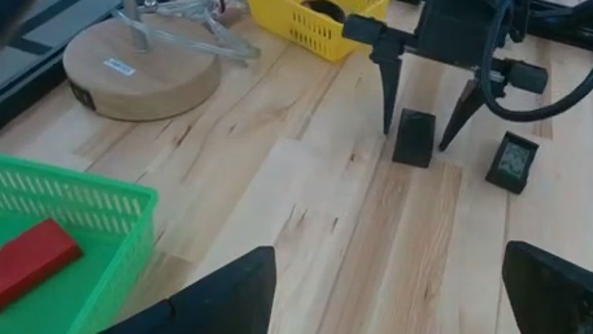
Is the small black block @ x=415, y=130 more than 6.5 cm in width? No
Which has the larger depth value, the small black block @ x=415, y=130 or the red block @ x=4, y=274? The small black block
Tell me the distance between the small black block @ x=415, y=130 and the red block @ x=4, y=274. 33.7 cm
